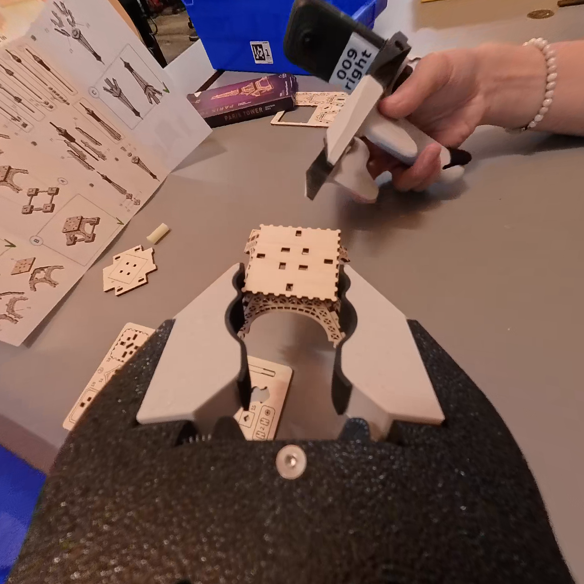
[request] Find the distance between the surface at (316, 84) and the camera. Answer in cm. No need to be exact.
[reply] 41 centimetres.
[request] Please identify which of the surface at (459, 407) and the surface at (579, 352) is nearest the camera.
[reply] The surface at (459, 407).
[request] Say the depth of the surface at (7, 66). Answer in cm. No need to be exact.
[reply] 24 centimetres.
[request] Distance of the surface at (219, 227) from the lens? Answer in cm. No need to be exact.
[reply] 28 centimetres.
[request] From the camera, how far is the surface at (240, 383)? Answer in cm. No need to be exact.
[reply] 7 centimetres.
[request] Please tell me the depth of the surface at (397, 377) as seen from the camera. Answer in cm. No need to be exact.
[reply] 7 centimetres.
